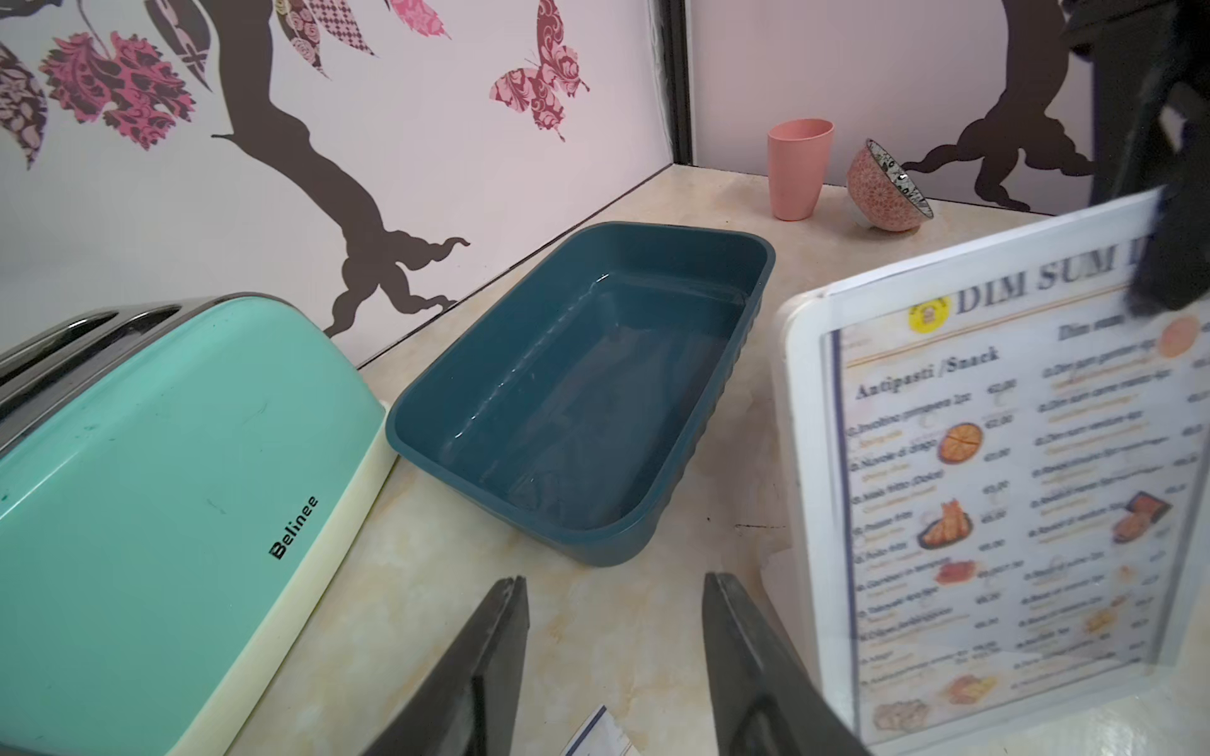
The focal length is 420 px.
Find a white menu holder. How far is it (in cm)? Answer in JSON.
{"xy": [993, 416], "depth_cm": 13.8}
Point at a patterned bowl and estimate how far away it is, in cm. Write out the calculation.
Position in the image: (888, 203)
Edge pixels: (852, 161), (906, 230)
Size in the image = sqrt((906 - 852)^2 + (230 - 161)^2) = 88 px
Physical size ≈ 9.8 cm
Distance from the camera = focal length * physical size / size in the image = 420 * 9.8 / 88 = 46.8 cm
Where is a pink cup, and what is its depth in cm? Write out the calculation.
Position in the image: (800, 140)
Edge pixels: (768, 169), (825, 169)
Size in the image = 825 - 768 = 57 px
Physical size ≈ 7.3 cm
Distance from the camera = focal length * physical size / size in the image = 420 * 7.3 / 57 = 53.8 cm
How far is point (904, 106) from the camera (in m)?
0.588
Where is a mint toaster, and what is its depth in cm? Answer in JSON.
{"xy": [195, 452], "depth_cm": 25.1}
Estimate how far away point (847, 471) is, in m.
0.138
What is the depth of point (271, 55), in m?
0.419
